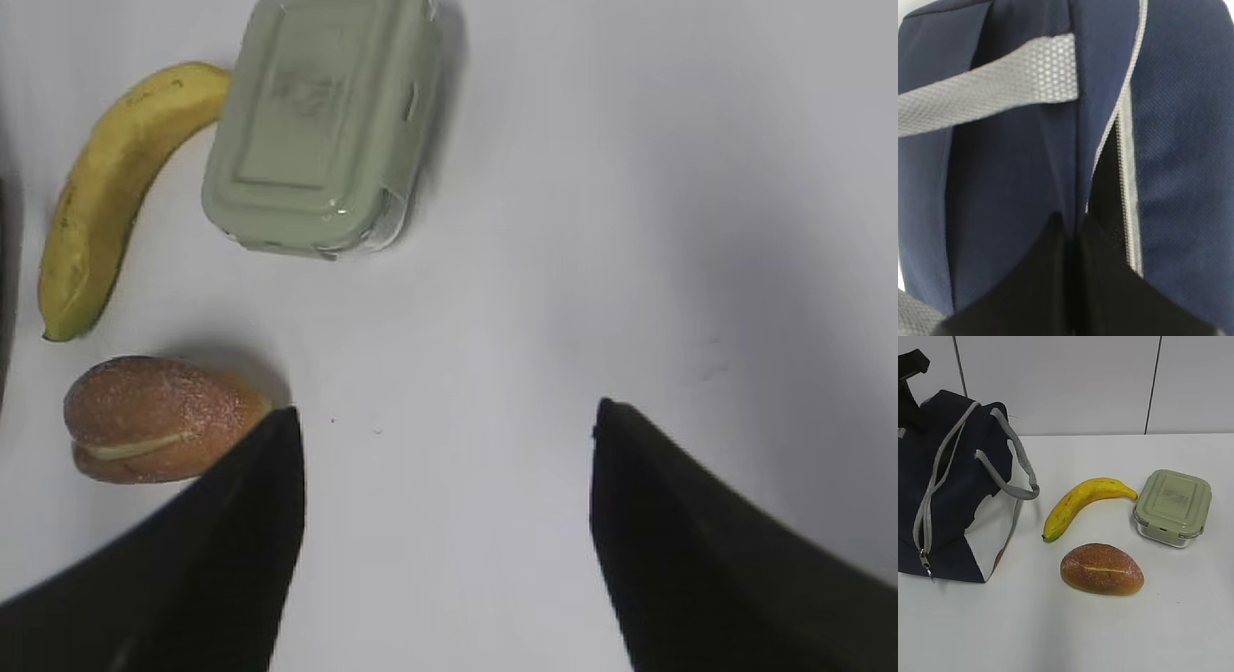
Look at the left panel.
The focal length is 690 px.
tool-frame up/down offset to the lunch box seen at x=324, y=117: Up by 23 mm
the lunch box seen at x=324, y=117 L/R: Left
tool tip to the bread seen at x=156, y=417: 241 mm
